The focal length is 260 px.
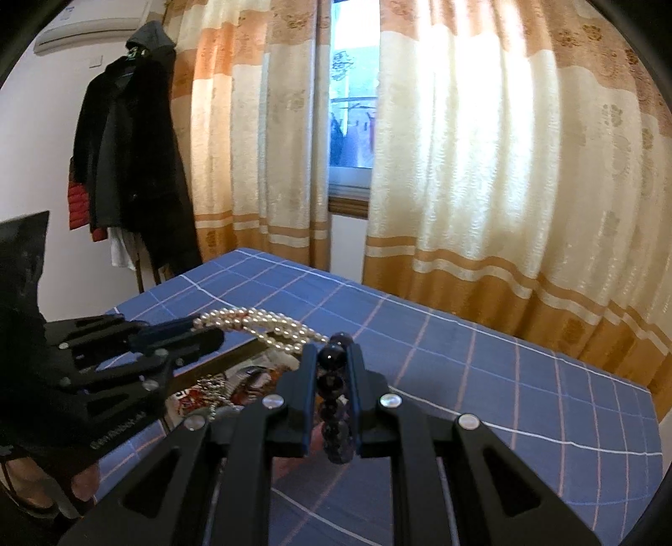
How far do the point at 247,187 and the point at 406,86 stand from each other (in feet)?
2.344

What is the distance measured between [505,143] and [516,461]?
746mm

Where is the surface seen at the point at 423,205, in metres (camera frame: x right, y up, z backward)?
(0.259, 0.220, -0.638)

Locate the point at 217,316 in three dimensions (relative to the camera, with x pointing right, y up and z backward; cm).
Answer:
(-7.5, -2.0, -16.3)

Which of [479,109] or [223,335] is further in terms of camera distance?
[479,109]

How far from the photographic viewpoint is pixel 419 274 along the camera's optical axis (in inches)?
28.22

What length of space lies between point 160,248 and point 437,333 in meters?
1.101

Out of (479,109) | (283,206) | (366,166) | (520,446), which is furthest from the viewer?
(366,166)

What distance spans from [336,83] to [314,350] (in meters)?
1.103

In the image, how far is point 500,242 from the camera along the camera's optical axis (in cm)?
64.2

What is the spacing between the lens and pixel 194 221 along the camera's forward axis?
1.076 metres

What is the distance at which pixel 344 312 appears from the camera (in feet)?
1.446

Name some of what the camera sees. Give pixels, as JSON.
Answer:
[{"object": "dark beaded bracelet", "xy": [332, 384]}]

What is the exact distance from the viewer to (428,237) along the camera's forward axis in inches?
26.10

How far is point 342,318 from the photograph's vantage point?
428 millimetres

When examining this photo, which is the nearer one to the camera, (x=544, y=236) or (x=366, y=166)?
(x=544, y=236)

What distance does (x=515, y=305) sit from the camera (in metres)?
0.621

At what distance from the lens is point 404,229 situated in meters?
0.774
